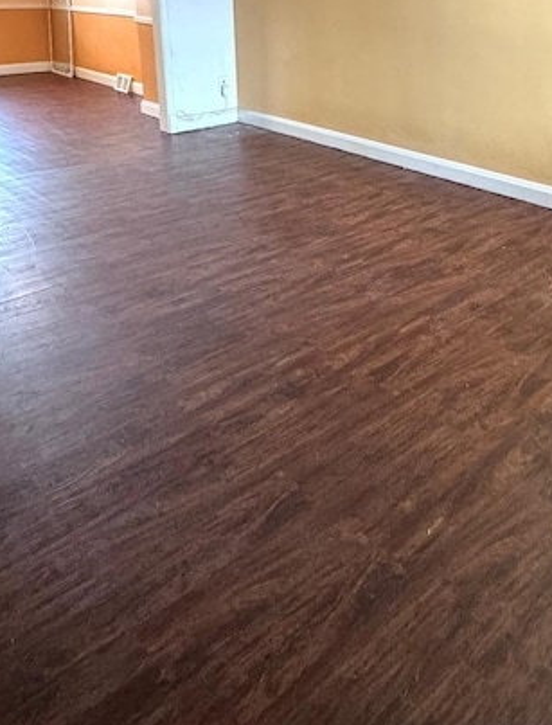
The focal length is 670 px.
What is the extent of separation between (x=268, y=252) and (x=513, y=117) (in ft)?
5.67

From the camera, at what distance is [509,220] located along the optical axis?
357cm

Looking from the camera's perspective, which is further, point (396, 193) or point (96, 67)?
point (96, 67)

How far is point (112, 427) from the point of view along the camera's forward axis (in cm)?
224

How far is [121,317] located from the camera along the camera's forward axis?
9.32ft

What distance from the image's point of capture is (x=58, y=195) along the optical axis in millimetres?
4278

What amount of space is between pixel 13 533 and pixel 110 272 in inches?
62.0

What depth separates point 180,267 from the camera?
3243 mm

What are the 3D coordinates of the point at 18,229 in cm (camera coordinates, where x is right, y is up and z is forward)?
(-137, 75, 378)

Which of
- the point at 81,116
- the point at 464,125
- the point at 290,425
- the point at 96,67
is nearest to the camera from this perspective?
the point at 290,425

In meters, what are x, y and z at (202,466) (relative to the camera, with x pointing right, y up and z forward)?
(-0.19, -0.27, 2.05)

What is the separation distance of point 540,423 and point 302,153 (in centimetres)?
341

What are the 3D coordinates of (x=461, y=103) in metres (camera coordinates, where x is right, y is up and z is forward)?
(1.17, 1.64, 3.94)

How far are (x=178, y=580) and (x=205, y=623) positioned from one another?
138 mm

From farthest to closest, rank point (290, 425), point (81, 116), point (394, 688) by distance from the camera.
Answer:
point (81, 116), point (290, 425), point (394, 688)

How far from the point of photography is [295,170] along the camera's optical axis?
4562 millimetres

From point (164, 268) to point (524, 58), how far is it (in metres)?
2.33

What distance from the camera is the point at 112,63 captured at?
7694 millimetres

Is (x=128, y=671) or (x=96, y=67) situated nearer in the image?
(x=128, y=671)

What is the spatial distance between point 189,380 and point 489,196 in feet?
8.00

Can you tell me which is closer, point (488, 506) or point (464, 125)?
point (488, 506)

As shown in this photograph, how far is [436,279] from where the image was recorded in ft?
9.75

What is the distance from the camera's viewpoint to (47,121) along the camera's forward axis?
20.4 feet
